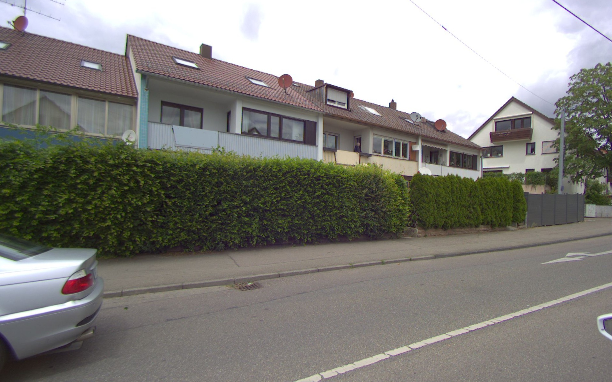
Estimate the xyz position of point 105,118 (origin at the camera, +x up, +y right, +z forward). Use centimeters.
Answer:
(314, -878, 1361)

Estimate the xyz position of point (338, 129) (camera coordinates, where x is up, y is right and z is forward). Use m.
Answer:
(4.15, 2.04, 21.03)

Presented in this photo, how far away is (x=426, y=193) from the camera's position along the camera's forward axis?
1296cm

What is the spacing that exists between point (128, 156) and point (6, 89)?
845 cm

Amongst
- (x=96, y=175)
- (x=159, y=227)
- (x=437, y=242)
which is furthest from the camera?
(x=437, y=242)

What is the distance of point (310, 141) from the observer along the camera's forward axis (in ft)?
58.6

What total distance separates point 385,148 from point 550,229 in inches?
482

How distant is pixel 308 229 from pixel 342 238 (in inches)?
55.0

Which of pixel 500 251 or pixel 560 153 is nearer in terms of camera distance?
pixel 500 251

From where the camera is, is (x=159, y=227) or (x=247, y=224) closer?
(x=159, y=227)

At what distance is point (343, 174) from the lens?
10.9 m

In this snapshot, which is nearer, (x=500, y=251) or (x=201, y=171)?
(x=201, y=171)

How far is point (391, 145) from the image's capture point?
2189cm

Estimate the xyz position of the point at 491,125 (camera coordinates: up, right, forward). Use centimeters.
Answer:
(761, 2124, 3644)

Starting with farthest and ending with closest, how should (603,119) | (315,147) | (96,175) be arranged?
(603,119)
(315,147)
(96,175)

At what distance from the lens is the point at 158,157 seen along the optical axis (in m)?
8.29

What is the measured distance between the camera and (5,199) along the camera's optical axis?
6.92 meters

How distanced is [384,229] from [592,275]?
256 inches

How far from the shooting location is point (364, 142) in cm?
2052

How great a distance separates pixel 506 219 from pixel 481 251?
25.9 feet

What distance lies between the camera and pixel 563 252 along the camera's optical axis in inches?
370

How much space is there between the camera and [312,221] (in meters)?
10.4

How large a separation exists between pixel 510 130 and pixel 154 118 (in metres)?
35.5
